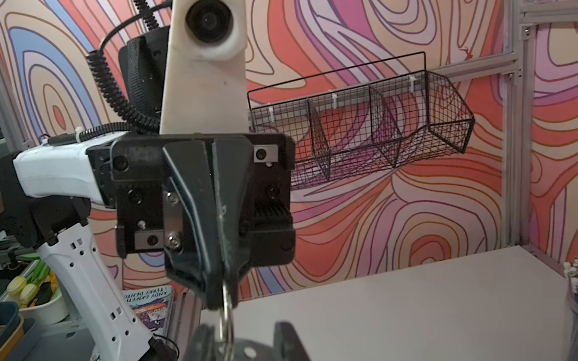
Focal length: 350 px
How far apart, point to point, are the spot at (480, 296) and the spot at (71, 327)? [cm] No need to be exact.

Looks like 85 centimetres.

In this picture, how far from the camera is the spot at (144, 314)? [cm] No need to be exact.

The depth is 74 centimetres.

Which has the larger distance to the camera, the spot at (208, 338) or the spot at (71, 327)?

The spot at (71, 327), I'd say.

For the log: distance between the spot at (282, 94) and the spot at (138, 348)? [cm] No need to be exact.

That's roughly 48 centimetres.

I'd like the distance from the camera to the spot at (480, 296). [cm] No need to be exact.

74 centimetres.

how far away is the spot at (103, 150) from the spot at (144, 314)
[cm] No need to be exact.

Looks like 53 centimetres.

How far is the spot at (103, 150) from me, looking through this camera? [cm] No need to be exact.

It's 32 centimetres away.

